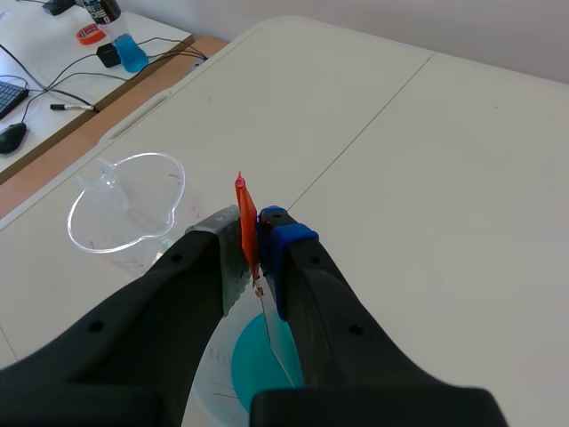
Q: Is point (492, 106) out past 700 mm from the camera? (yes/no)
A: no
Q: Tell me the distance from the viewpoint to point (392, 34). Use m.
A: 0.602 m
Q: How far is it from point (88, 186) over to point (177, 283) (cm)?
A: 24.5 cm
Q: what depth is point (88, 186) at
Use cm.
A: 28.0 cm
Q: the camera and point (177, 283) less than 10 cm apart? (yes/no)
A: yes
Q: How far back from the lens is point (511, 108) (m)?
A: 0.353 m
